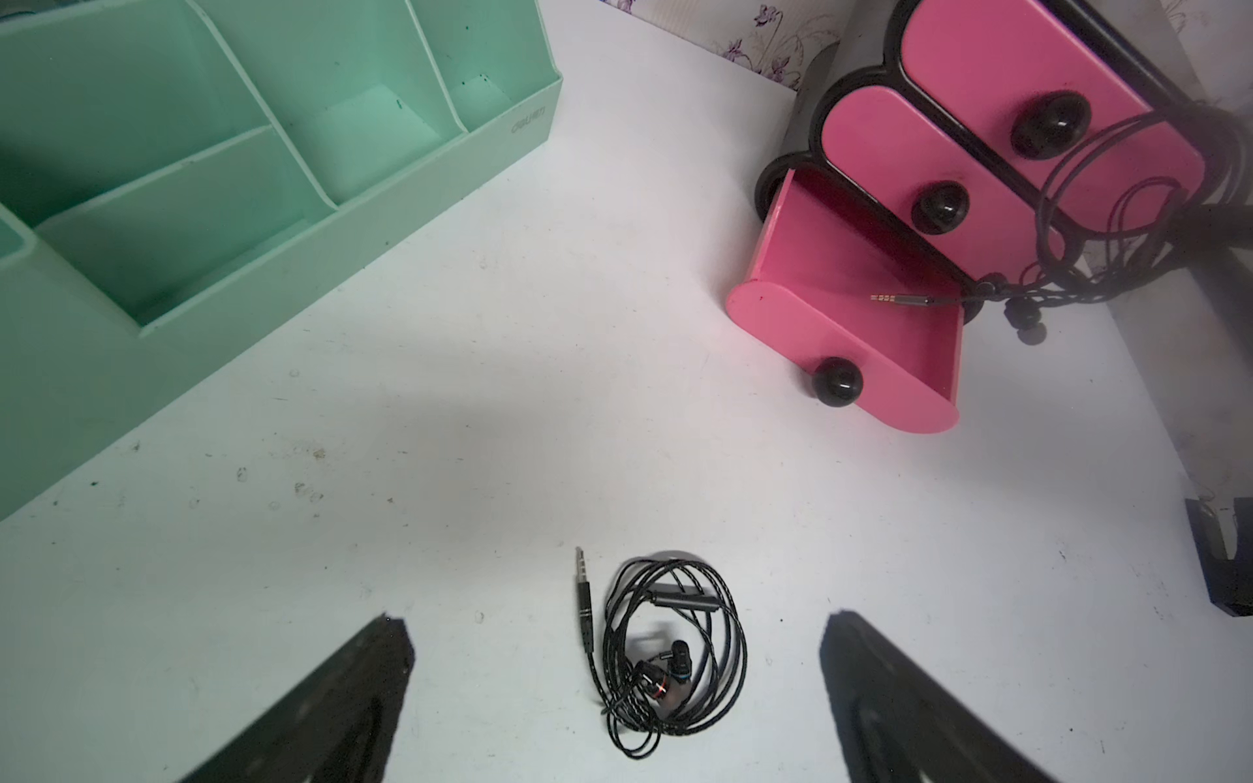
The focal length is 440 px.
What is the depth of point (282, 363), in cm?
19.9
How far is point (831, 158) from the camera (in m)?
0.298
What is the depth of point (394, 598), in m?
0.186
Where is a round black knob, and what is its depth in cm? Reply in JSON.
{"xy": [1054, 121], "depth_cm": 21.9}
